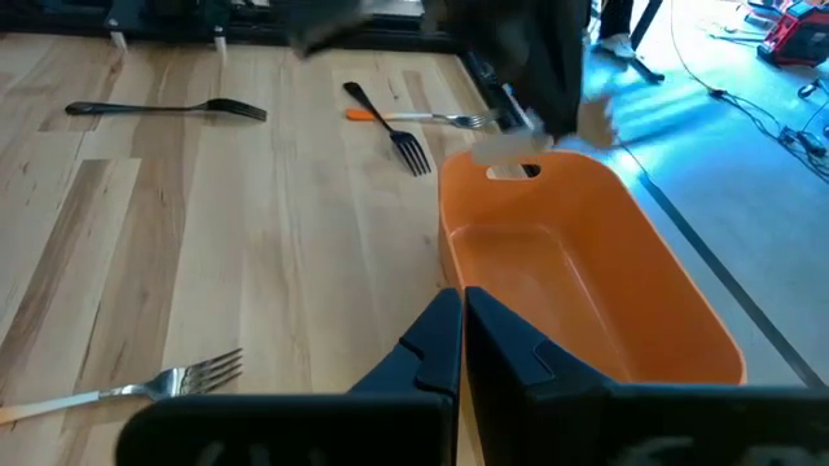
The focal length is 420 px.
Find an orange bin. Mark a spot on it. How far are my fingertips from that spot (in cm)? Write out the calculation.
Where the fingertips would meet: pixel (463, 305), depth ≈ 10.9 cm
Orange bin: pixel (551, 240), depth ≈ 37.7 cm
Forward = object depth − fingertip depth = 37.7 − 10.9 = 26.8 cm
Right of the fingertips ≈ 10.5 cm
Down from the fingertips ≈ -1.2 cm
Straight-line distance = √(forward² + right² + down²) = √(26.8² + 10.5² + (-1.2)²) = 28.8 cm
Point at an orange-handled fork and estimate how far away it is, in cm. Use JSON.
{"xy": [473, 122], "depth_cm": 48.9}
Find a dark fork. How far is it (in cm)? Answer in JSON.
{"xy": [407, 144], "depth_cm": 43.8}
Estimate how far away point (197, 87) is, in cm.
45.2
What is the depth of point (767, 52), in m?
3.220
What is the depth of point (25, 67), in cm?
42.5
